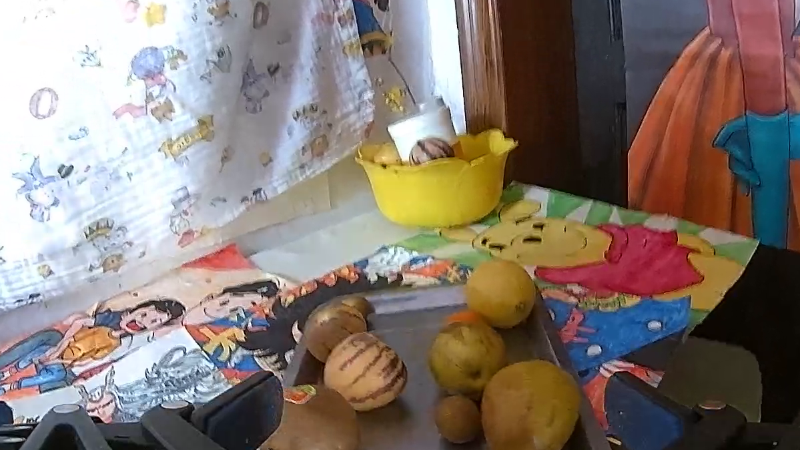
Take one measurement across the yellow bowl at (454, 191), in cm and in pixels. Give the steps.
Real span ≈ 16.5 cm
Opposite edges: (372, 190), (503, 174)
Span in the image = √((503 − 372)² + (190 − 174)²) = 132 px
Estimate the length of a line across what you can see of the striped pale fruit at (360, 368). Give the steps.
Real span ≈ 5.0 cm
Opposite edges: (335, 348), (396, 397)
Span in the image = √((396 − 335)² + (397 − 348)²) = 78 px
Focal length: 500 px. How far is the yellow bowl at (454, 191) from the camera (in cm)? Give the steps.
Distance = focal length × real span ÷ span in the image = 500 × 16.5 ÷ 132 = 62.5 cm
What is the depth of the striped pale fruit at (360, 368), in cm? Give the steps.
Distance = focal length × real span ÷ span in the image = 500 × 5.0 ÷ 78 = 32.1 cm
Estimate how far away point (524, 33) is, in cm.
71.8
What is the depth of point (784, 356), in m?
0.69
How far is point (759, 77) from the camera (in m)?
0.62
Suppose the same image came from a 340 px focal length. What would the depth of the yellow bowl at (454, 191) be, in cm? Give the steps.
Distance = focal length × real span ÷ span in the image = 340 × 16.5 ÷ 132 = 42.5 cm
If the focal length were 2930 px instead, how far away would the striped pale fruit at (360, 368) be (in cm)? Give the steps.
Distance = focal length × real span ÷ span in the image = 2930 × 5.0 ÷ 78 = 187.8 cm
